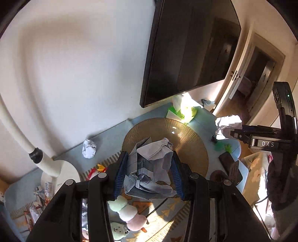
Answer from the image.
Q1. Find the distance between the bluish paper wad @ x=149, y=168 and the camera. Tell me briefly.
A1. Measured from the camera, the bluish paper wad @ x=149, y=168 is 10.6 centimetres away.

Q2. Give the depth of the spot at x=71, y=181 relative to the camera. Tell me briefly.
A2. The spot at x=71, y=181 sits 6.3 centimetres from the camera.

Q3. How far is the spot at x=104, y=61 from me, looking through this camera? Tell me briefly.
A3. Along the camera's viewing axis, the spot at x=104, y=61 is 23.3 centimetres out.

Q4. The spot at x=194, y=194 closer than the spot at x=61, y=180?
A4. Yep

